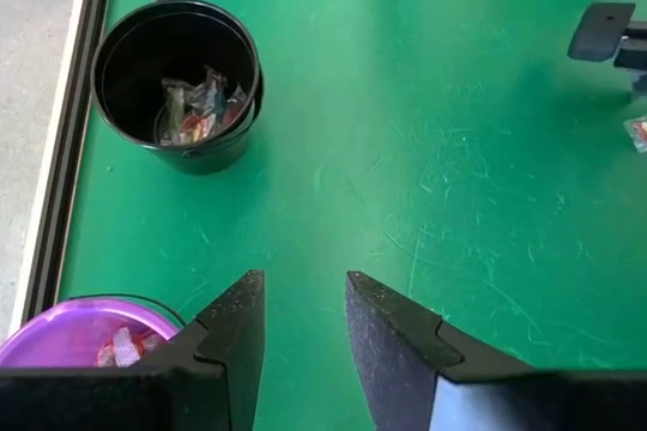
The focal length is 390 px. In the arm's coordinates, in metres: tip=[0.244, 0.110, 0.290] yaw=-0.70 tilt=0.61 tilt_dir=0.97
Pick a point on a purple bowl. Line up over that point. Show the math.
Purple bowl: at (65, 335)
Where the gripper would land: (304, 313)
Offset right in the image ≈ -0.185 m
Offset up in the image ≈ -0.018 m
Image right, in the arm's axes = (cos(yaw), sin(yaw)) = (cos(-0.70), sin(-0.70)) = (0.765, -0.644)
Image up, in the arm's axes = (-sin(yaw), cos(yaw)) = (0.644, 0.765)
Move = offset right × image right + offset up × image up = -0.185 × (0.765, -0.644) + (-0.018) × (0.644, 0.765) = (-0.153, 0.105) m
Target = tip + move = (0.244, 0.110) + (-0.153, 0.105) = (0.091, 0.215) m
Distance to move = √((-0.153)² + 0.105²) = 0.186 m
Lined up before moving (within 0.02 m)? 0.186 ≥ 0.02, so no
